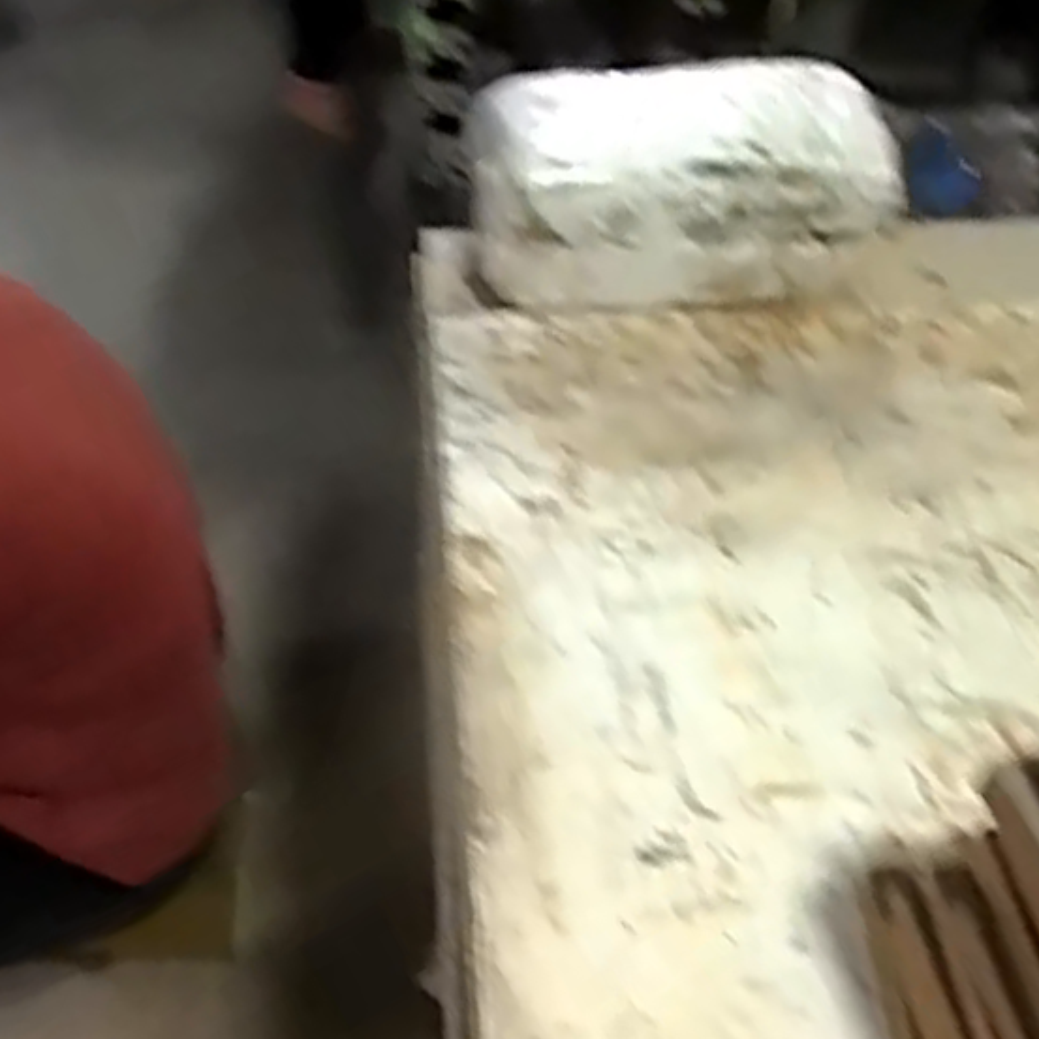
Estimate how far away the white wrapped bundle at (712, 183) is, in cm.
73.5
